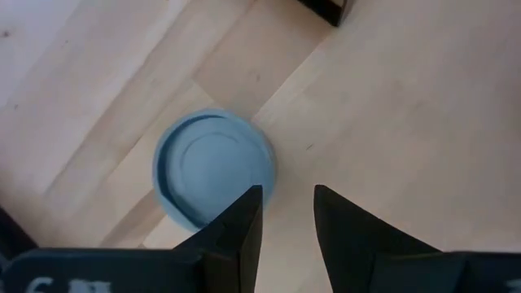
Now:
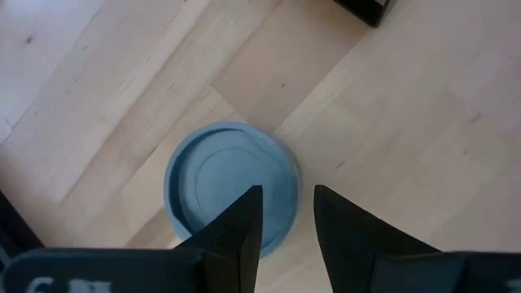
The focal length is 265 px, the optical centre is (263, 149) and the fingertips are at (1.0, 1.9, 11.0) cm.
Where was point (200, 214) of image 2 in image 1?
[188, 196]
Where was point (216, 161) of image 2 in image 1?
[200, 145]
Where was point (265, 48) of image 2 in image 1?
[240, 45]
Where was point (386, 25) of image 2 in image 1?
[346, 25]
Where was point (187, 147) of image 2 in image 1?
[173, 134]
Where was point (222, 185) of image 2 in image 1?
[206, 167]
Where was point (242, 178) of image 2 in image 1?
[224, 161]
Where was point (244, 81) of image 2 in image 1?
[222, 75]
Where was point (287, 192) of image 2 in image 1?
[264, 173]
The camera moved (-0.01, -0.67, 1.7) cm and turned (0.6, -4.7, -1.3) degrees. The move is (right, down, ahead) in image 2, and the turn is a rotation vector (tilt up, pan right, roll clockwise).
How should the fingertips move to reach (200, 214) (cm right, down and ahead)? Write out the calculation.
Same point in image 1: (188, 196)
Lens distortion: small
With the camera's turn undone = (188, 196) rotated by (-0.6, 4.7, 1.3) degrees = (210, 196)
Shift in y = 196 − 214 = -18 px
Pixels from centre = 196 − 149 = 47 px
Depth = (focal length × move down − pixels from centre × move ahead) ÷ shift = (265 × (-0.67) − 47 × 1.7) ÷ (-18) = (-177.55 − 79.9) ÷ (-18) = -257.45 ÷ (-18) = 14.3 cm
Right of the camera = (x − centre x) × depth ÷ focal length = (200 − 263) × 14.3 ÷ 265 = -3.4 cm
Down from the camera = (y − centre y) × depth ÷ focal length = (214 − 149) × 14.3 ÷ 265 = 3.5 cm
Offset = (right, down, depth) − fingertips = (-3.4, 3.5, 14.3) − (1.0, 1.9, 11.0) = (-4.4, 1.6, 3.3) cm
Between the fingers? no
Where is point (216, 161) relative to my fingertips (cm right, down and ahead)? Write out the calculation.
Same point in image 1: (200, 145)
Lens distortion: small
With the camera's turn undone = (200, 145) rotated by (-0.6, 4.7, 1.3) degrees = (223, 147)
Shift in y = 147 − 161 = -14 px
Pixels from centre = 147 − 149 = -2 px
Depth = (focal length × move down − pixels from centre × move ahead) ÷ shift = (265 × (-0.67) − (-2) × 1.7) ÷ (-14) = (-177.55 − (-3.4)) ÷ (-14) = -174.15 ÷ (-14) = 12.4 cm
Right of the camera = (x − centre x) × depth ÷ focal length = (216 − 263) × 12.4 ÷ 265 = -2.2 cm
Down from the camera = (y − centre y) × depth ÷ focal length = (161 − 149) × 12.4 ÷ 265 = 0.6 cm
Offset = (right, down, depth) − fingertips = (-2.2, 0.6, 12.4) − (1.0, 1.9, 11.0) = (-3.2, -1.3, 1.4) cm
Between the fingers? no
